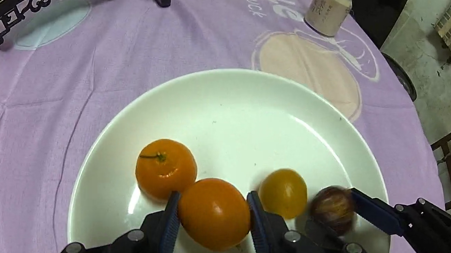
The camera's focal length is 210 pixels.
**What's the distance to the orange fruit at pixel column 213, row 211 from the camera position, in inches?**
3.9

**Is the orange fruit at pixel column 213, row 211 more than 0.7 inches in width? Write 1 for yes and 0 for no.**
1

